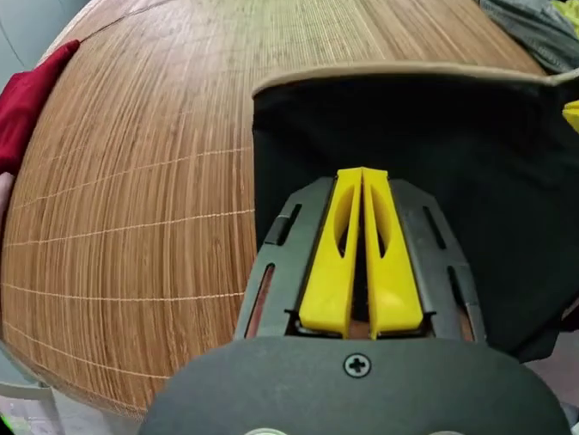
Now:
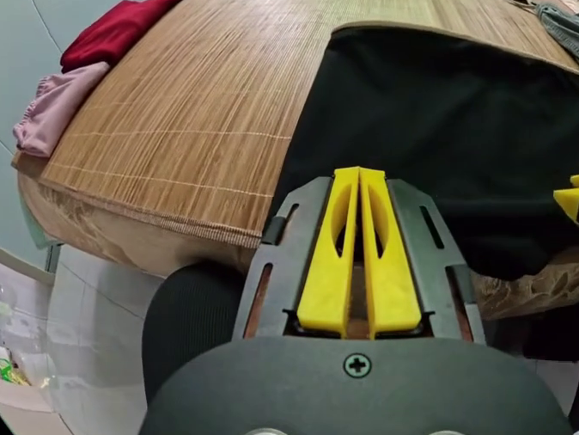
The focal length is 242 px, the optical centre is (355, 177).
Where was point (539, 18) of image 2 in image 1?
[478, 2]
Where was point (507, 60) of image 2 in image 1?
[480, 91]
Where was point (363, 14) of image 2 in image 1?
[286, 36]
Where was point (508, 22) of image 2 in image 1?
[450, 16]
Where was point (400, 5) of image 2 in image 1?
[327, 17]
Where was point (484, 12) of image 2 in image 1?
[421, 7]
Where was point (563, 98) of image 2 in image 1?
[539, 119]
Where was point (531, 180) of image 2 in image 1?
[528, 242]
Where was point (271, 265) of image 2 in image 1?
on the gripper
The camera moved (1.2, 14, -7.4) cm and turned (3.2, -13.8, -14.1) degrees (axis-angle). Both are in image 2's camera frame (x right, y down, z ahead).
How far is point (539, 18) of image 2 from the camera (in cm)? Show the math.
Match in image 1: (478, 2)
Lens distortion: too large to triangulate
Depth ≈ 56.0 cm
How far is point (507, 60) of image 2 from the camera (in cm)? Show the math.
Match in image 1: (480, 91)
Lens distortion: too large to triangulate
Depth ≈ 32.3 cm
